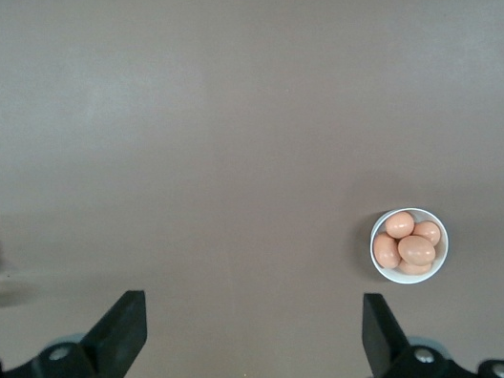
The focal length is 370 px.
Along the approach direction, how far is the egg located at 416,250 past the fingertips in m?
=> 0.360
How big is the sideways gap from the hand to the egg located at 416,250, and which way in m?
=> 0.210 right
